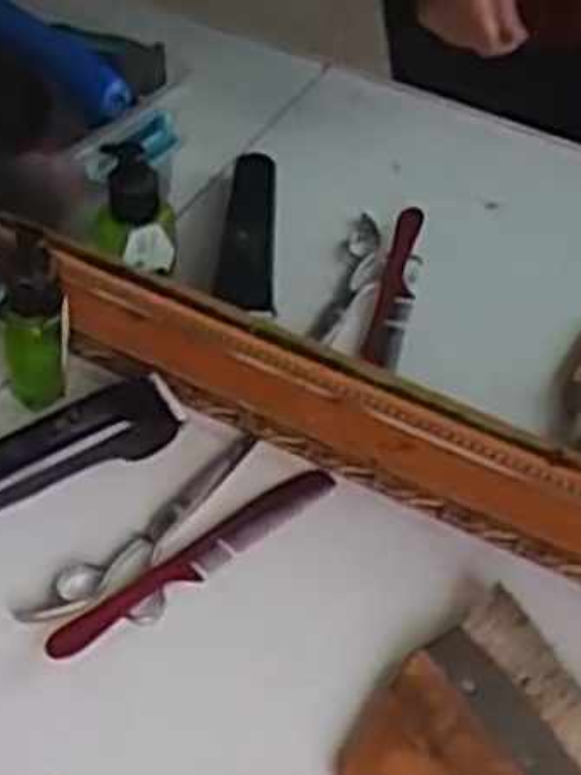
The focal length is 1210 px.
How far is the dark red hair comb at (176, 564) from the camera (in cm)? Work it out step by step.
Endpoints: (51, 657), (329, 473)
True size ≈ 17.9 cm
Size in the image = √((329 − 51)² + (657 − 473)²) = 333 px
Depth = focal length × true size ÷ size in the image = 1210 × 17.9 ÷ 333 = 65.0 cm
